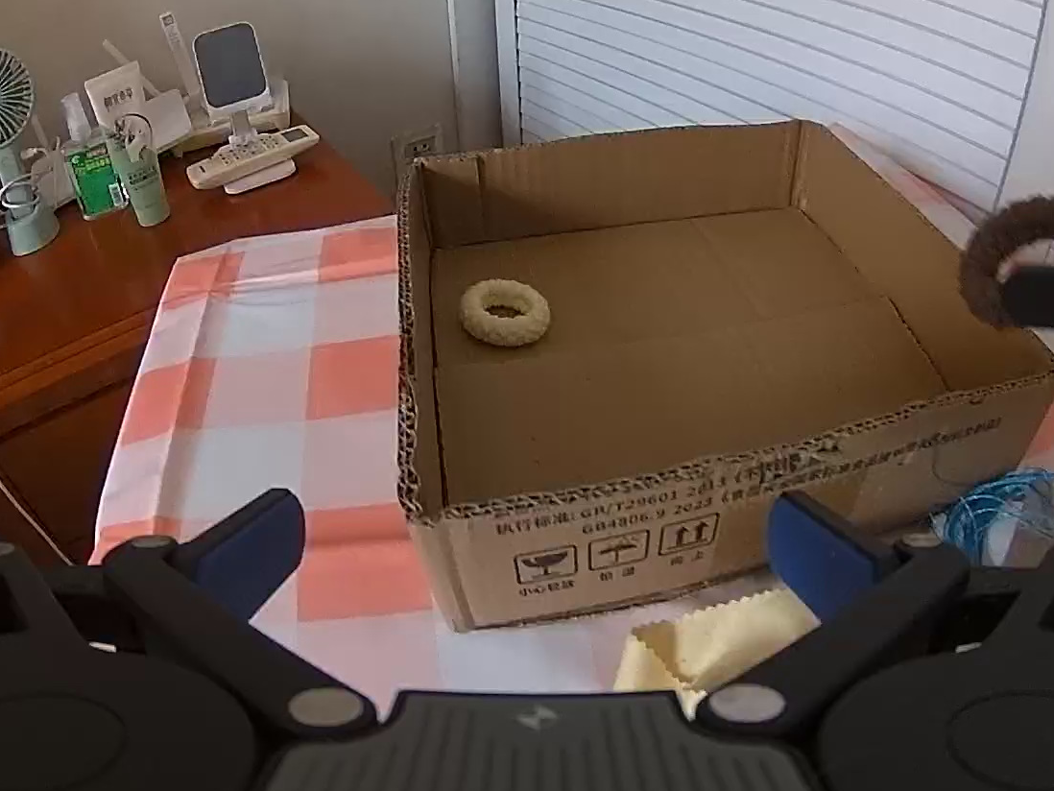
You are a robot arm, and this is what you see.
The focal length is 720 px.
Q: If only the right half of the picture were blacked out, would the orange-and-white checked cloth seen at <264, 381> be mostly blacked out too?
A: no
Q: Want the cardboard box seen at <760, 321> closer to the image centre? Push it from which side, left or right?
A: right
